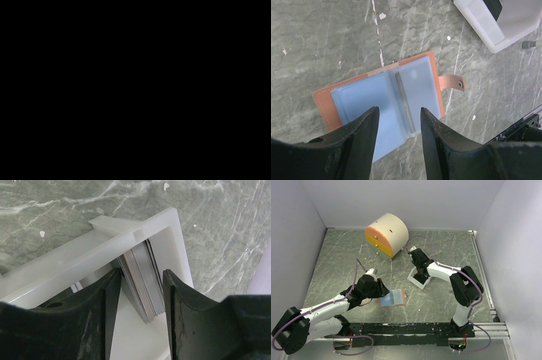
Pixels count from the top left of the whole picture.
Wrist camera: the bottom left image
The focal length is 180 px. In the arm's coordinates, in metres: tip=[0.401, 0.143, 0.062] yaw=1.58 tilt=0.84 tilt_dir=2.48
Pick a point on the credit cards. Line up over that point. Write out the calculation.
Credit cards: pixel (145, 278)
Spot straight below the gripper: (140, 268)
Error right in the image ~ 0.005 m
Error up in the image ~ -0.011 m
Image right, in the arm's axes = (cos(yaw), sin(yaw)) = (cos(1.58), sin(1.58)) = (-0.009, 1.000)
Image up, in the arm's axes = (-sin(yaw), cos(yaw)) = (-1.000, -0.009)
Move = error right * image right + error up * image up = 0.005 * (-0.009, 1.000) + (-0.011) * (-1.000, -0.009) = (0.011, 0.005) m
New position = tip + move = (0.401, 0.143) + (0.011, 0.005) = (0.412, 0.148) m
Length of the move = sqrt(0.011**2 + 0.005**2) = 0.012 m
Lined up to begin with (within 0.02 m)? 0.012 < 0.02, so yes
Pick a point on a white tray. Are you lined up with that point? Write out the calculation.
White tray: pixel (136, 226)
Spot straight below the gripper: (140, 268)
Error right in the image ~ -0.021 m
Error up in the image ~ 0.040 m
Image right, in the arm's axes = (cos(yaw), sin(yaw)) = (cos(1.58), sin(1.58)) = (-0.009, 1.000)
Image up, in the arm's axes = (-sin(yaw), cos(yaw)) = (-1.000, -0.009)
Move = error right * image right + error up * image up = -0.021 * (-0.009, 1.000) + 0.040 * (-1.000, -0.009) = (-0.040, -0.021) m
New position = tip + move = (0.401, 0.143) + (-0.040, -0.021) = (0.361, 0.122) m
Length of the move = sqrt((-0.040)**2 + (-0.021)**2) = 0.045 m
Lined up (within 0.02 m)? 0.045 >= 0.02, so no
